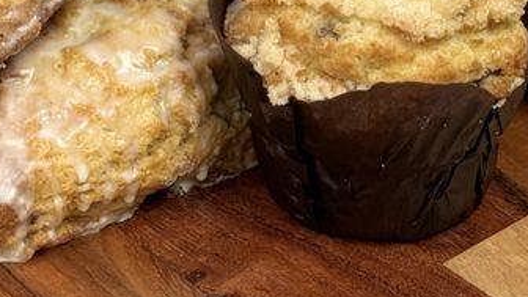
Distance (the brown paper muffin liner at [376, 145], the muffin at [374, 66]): 0.021 m
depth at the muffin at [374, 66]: 0.542 m
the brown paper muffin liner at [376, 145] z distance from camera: 0.544 m
